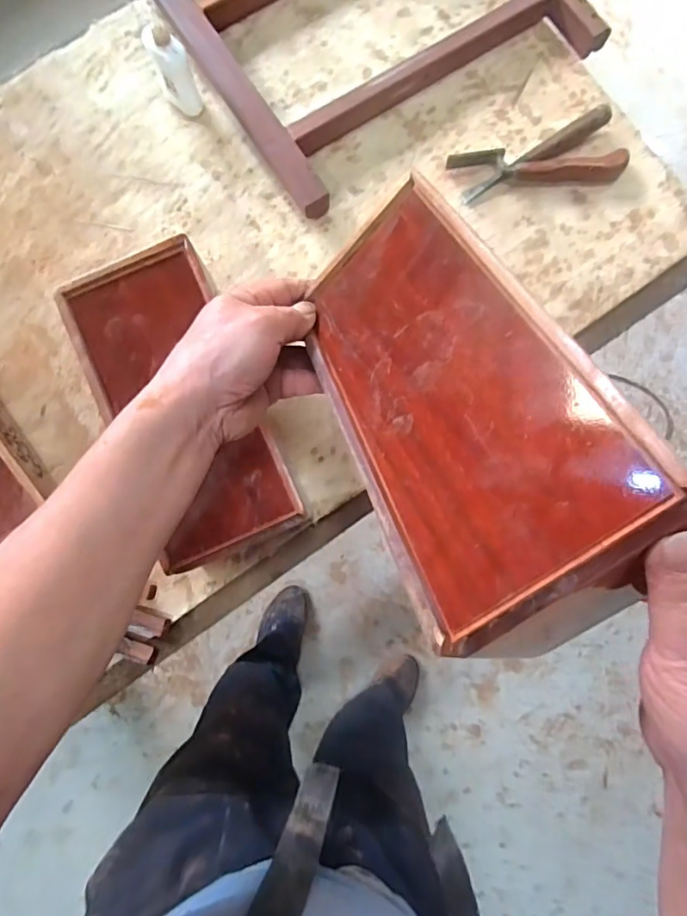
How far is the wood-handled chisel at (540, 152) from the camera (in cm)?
55.8
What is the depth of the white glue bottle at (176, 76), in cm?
53.2
